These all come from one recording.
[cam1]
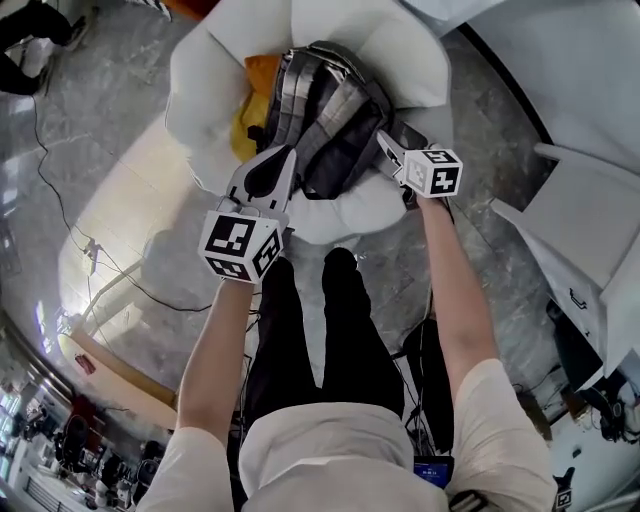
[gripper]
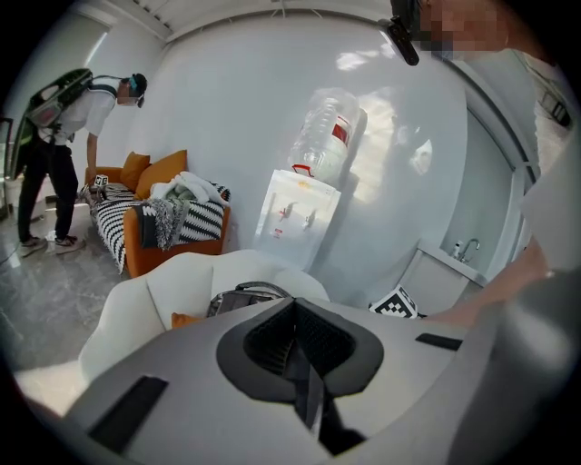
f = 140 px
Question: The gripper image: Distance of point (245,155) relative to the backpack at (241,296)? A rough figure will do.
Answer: 88 centimetres

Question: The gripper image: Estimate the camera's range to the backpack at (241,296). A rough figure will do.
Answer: 30 centimetres

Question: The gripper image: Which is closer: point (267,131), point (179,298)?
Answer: Point (179,298)

